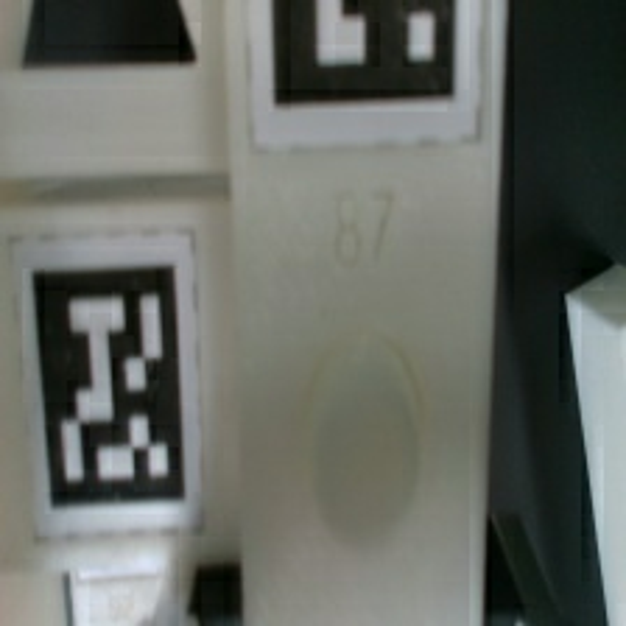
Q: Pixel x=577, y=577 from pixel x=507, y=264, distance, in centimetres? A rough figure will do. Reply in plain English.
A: The distance of pixel x=577, y=577 from pixel x=507, y=264 is about 8 cm.
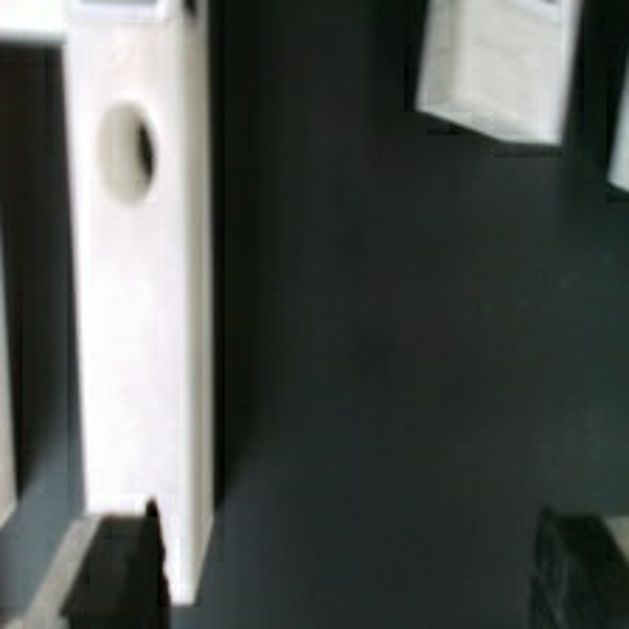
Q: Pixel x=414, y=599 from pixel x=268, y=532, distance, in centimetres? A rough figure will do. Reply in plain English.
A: The distance of pixel x=414, y=599 from pixel x=268, y=532 is about 6 cm.
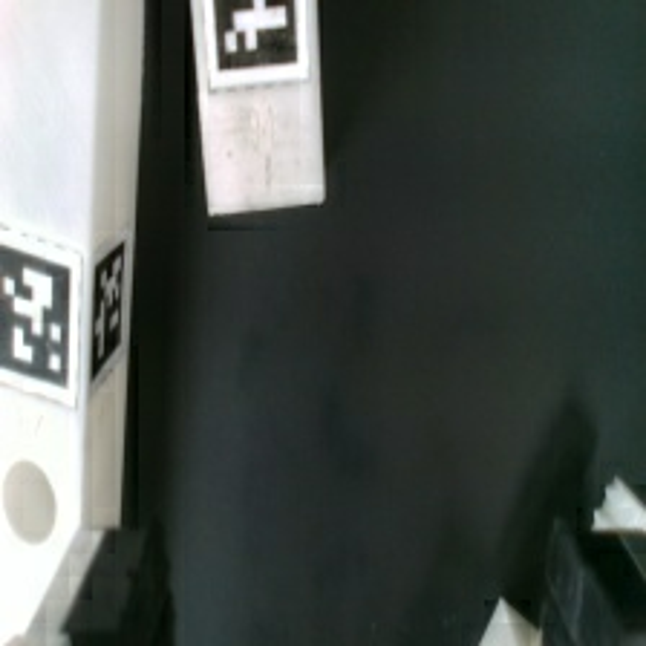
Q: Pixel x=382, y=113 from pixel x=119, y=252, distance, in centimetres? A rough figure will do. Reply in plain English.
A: The distance of pixel x=382, y=113 from pixel x=119, y=252 is about 8 cm.
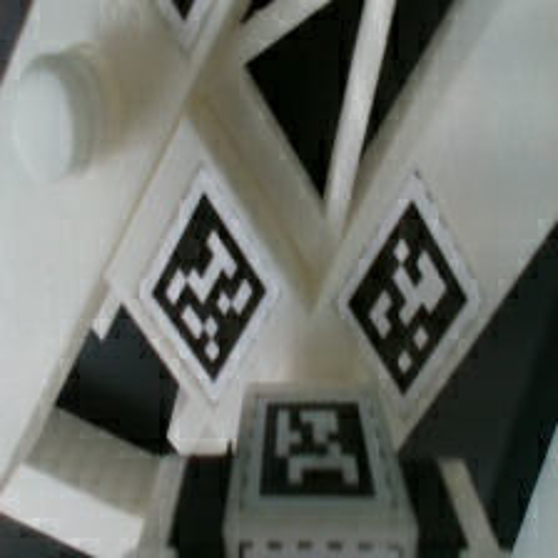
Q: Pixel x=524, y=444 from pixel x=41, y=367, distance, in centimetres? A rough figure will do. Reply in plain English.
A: The distance of pixel x=524, y=444 from pixel x=41, y=367 is about 22 cm.
